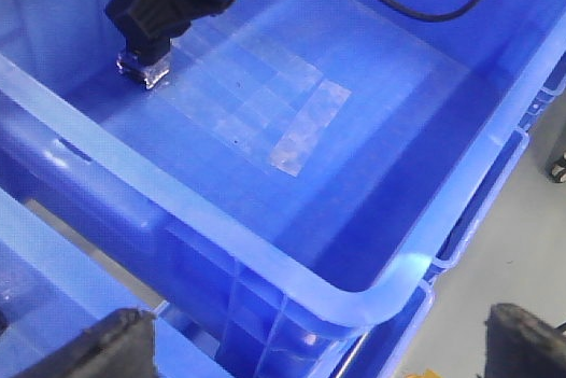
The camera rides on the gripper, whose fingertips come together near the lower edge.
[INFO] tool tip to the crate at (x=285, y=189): 360 millimetres.
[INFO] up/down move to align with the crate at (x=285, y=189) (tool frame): Down 66 millimetres.
